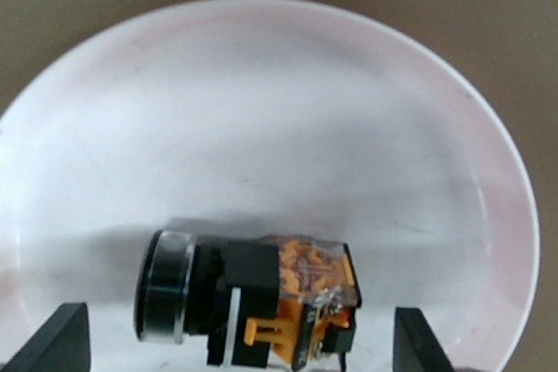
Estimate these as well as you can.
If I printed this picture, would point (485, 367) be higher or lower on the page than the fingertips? Lower.
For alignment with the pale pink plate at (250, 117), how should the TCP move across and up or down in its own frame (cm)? Right: 0.2cm and up: 6.3cm.
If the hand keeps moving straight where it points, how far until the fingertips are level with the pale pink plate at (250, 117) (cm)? ~0.9cm.
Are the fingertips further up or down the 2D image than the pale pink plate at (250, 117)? Down.
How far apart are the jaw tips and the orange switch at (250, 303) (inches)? ~0.6in.
